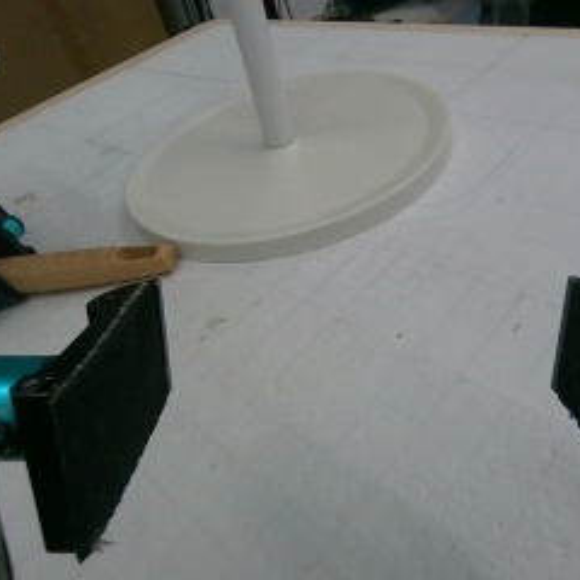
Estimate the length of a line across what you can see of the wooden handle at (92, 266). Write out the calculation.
True span ≈ 9.5 cm
Endpoints: (0, 277), (175, 258)
Span in pixels = √((175 - 0)² + (277 - 258)²) = 176 px
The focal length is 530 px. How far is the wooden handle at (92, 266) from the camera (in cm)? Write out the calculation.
Distance = focal length × true span / span in pixels = 530 × 9.5 / 176 = 28.6 cm
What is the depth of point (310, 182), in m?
0.290
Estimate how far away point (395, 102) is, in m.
0.340
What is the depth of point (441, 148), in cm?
28.5
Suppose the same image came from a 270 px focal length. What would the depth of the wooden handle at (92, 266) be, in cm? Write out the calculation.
Distance = focal length × true span / span in pixels = 270 × 9.5 / 176 = 14.6 cm
